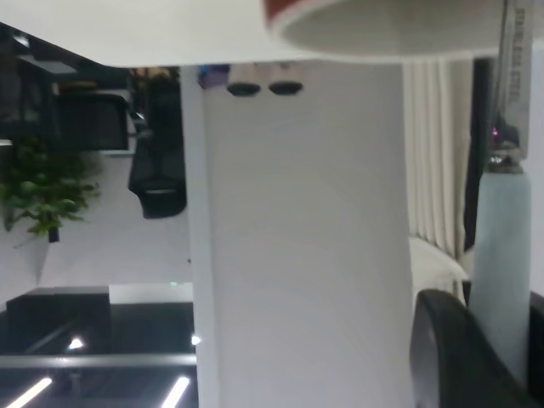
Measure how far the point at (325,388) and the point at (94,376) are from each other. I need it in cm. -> 561.9
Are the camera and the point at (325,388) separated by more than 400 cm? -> No.
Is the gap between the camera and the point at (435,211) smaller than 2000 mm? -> Yes.
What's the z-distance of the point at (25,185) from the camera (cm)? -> 587.4
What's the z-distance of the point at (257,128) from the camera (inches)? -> 58.1
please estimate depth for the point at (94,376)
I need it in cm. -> 639.2
